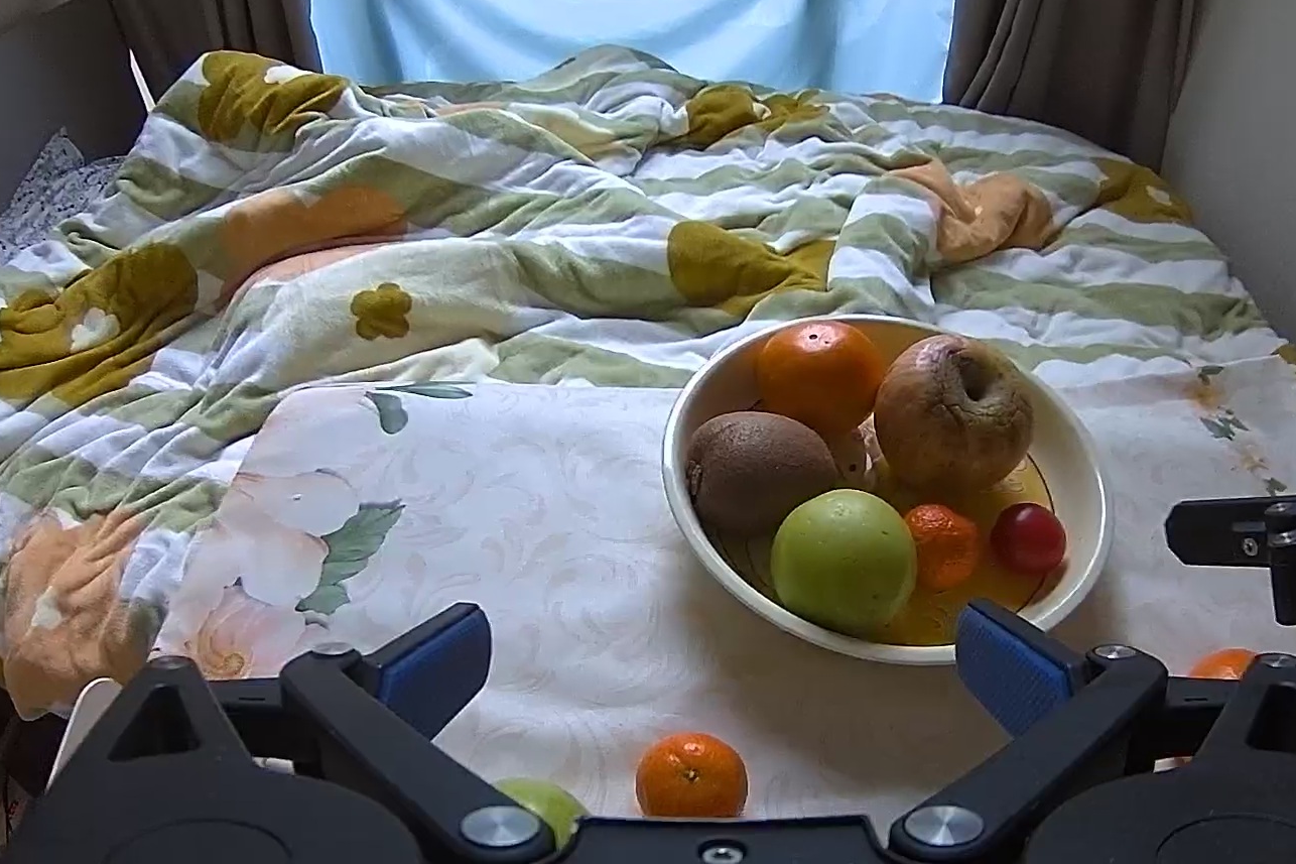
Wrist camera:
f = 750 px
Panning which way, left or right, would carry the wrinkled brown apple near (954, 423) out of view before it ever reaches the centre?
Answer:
left
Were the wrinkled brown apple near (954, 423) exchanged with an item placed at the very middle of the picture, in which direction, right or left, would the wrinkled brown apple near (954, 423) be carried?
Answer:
left
